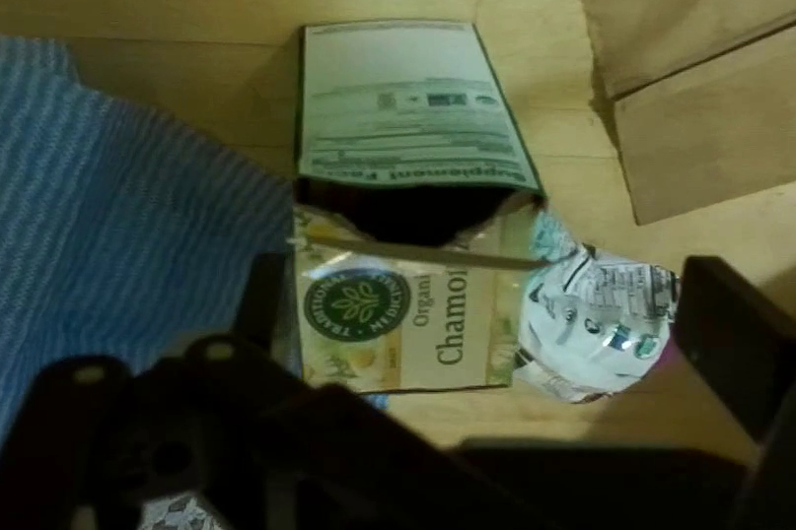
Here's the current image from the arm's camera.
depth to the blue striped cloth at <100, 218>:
30.0 cm
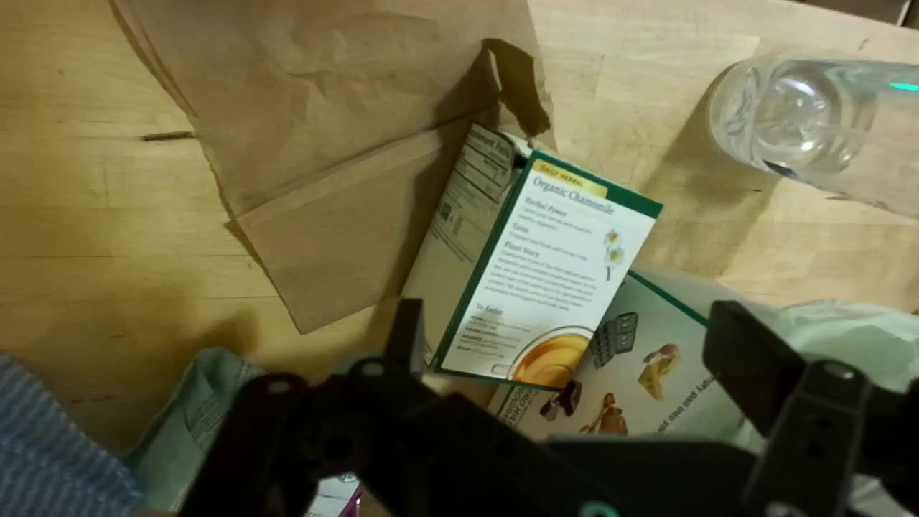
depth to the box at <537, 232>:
23.2 cm
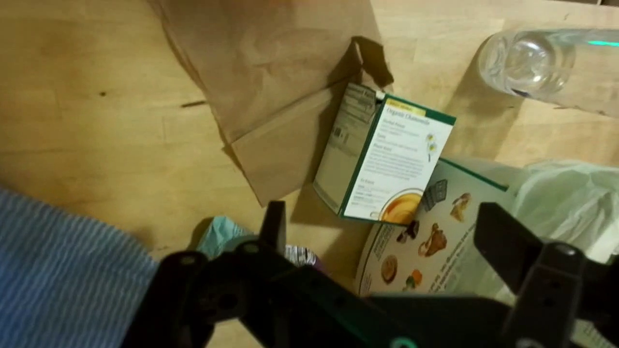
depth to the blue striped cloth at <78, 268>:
30.4 cm
